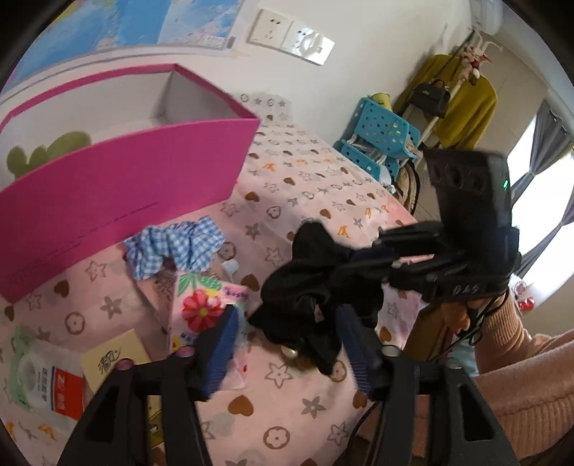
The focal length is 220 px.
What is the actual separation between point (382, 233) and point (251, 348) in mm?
160

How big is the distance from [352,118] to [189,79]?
74.4 centimetres

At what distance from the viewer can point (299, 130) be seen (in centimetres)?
47.9

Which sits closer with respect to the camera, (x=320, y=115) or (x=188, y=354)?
(x=188, y=354)

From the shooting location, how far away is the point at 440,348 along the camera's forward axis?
720 millimetres

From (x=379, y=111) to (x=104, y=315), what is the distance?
0.935m

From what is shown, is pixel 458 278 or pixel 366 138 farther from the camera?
pixel 366 138

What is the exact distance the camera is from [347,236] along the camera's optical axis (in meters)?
0.294

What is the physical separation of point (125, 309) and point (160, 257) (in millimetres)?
53

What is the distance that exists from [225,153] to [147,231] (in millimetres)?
98

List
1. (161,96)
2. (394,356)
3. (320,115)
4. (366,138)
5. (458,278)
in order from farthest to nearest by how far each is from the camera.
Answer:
(366,138) → (320,115) → (161,96) → (458,278) → (394,356)

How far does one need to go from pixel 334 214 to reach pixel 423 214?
1.219 metres

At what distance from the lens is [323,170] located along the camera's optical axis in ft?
1.266

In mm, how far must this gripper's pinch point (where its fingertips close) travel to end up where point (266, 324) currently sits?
28

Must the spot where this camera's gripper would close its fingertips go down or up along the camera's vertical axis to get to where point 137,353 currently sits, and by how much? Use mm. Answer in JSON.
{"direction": "down", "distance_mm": 30}

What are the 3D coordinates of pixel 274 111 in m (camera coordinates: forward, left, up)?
(0.456, 0.031, 0.338)

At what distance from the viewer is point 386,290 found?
0.845 feet

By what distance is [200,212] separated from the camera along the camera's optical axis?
8.79 inches

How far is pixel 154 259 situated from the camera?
0.472 feet

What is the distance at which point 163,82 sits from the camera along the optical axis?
0.763 feet

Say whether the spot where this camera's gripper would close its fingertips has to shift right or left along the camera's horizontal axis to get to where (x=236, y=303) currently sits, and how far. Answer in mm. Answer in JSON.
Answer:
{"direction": "left", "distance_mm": 34}

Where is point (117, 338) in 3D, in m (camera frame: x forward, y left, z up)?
(0.103, 0.110, -0.056)

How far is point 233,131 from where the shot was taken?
168 mm

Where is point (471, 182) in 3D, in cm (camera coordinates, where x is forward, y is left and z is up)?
(10.9, -12.9, 4.8)

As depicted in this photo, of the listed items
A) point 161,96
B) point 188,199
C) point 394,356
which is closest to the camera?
point 394,356

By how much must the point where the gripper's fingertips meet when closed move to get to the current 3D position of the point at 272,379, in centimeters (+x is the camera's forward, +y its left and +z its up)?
(2.0, 1.2, -6.5)
